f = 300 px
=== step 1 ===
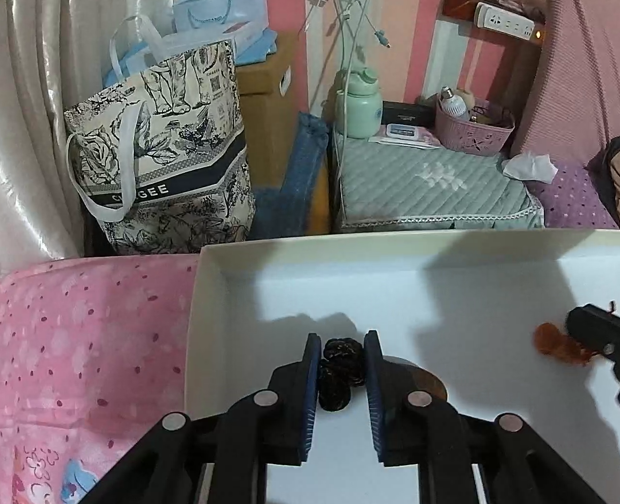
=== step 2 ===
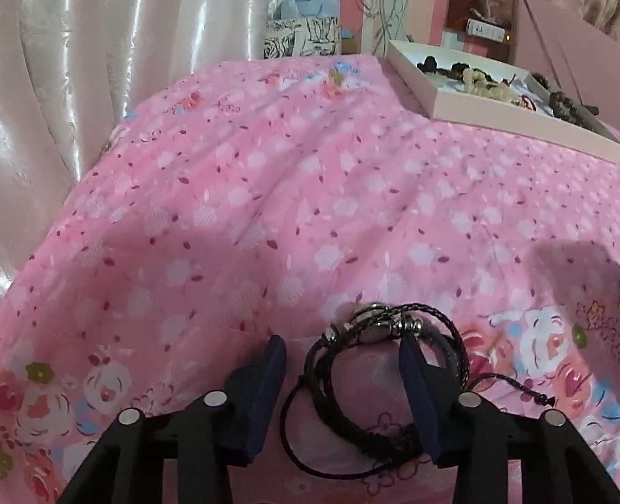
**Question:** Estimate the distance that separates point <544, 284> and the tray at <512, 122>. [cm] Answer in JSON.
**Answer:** {"answer_cm": 20.7}

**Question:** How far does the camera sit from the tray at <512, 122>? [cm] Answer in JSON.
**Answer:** {"answer_cm": 24.5}

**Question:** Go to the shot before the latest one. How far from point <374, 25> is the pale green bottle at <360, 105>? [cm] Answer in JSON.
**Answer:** {"answer_cm": 20.0}

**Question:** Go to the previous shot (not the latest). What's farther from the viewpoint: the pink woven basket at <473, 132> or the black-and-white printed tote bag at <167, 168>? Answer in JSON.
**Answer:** {"answer": "pink woven basket"}

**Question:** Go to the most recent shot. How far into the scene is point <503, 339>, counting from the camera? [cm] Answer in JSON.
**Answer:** {"answer_cm": 11.9}

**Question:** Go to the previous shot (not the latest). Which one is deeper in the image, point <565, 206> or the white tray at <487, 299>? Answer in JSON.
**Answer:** {"answer": "point <565, 206>"}

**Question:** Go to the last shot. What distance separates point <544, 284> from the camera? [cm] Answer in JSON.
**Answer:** {"answer_cm": 13.7}

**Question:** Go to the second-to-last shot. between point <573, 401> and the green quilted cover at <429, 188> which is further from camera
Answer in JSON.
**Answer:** {"answer": "green quilted cover at <429, 188>"}

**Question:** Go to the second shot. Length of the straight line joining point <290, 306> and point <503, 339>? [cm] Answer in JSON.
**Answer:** {"answer_cm": 10.5}

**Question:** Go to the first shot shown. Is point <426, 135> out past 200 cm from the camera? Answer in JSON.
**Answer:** {"answer": false}

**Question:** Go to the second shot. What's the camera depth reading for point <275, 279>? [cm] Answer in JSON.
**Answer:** {"answer_cm": 13.9}

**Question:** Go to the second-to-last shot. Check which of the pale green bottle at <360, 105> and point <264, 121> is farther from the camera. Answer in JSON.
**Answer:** {"answer": "pale green bottle at <360, 105>"}

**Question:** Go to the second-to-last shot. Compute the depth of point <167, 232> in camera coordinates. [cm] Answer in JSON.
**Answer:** {"answer_cm": 43.5}

